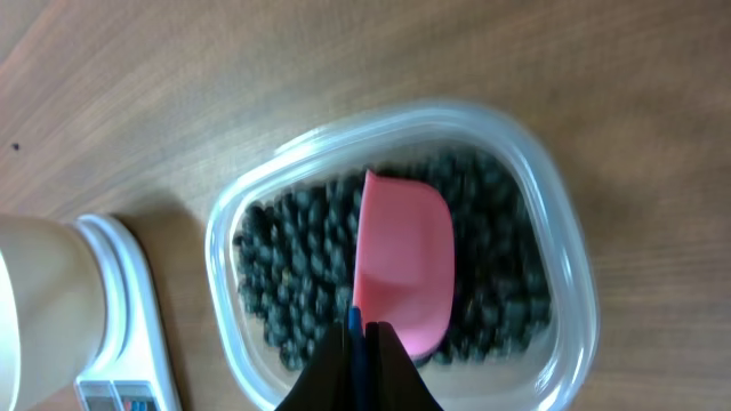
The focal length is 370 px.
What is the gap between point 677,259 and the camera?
0.494 feet

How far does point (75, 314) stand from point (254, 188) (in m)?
0.216

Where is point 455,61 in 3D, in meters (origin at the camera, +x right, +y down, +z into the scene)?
(0.048, -0.074, 0.191)

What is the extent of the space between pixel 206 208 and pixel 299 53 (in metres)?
0.143

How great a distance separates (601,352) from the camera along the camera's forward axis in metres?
0.166

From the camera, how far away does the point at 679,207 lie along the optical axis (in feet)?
0.489

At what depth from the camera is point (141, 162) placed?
13.30 inches

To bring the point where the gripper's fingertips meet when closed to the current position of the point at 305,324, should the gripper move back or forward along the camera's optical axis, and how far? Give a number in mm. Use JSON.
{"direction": "forward", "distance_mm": 70}

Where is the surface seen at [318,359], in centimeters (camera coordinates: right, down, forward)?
(-0.8, 3.0, 7.2)

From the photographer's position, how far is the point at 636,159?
0.509ft

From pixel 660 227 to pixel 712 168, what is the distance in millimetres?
28

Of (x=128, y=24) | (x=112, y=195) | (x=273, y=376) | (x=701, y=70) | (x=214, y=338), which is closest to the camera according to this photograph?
(x=701, y=70)

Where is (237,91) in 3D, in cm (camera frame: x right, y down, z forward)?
(-9.1, -8.3, 27.1)

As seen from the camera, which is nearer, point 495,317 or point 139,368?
point 495,317

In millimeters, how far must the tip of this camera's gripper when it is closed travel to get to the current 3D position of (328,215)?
75

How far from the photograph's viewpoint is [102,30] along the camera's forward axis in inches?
14.06

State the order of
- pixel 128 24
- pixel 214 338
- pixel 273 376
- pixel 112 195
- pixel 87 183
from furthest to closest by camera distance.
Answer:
pixel 87 183 > pixel 112 195 > pixel 128 24 > pixel 214 338 > pixel 273 376

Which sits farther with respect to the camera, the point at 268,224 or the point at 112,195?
the point at 112,195

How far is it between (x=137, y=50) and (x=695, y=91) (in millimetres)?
392

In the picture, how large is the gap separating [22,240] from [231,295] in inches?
7.81

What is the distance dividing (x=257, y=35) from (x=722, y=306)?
0.289 meters

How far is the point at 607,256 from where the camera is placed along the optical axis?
0.534ft

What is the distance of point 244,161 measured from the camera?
0.271 m

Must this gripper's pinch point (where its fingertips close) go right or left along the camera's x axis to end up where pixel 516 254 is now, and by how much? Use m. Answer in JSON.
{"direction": "right", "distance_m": 0.062}

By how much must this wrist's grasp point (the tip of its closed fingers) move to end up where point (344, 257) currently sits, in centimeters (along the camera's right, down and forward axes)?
(-0.7, -1.3, 5.9)

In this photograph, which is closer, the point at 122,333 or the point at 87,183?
the point at 122,333

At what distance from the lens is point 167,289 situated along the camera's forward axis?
0.329 meters
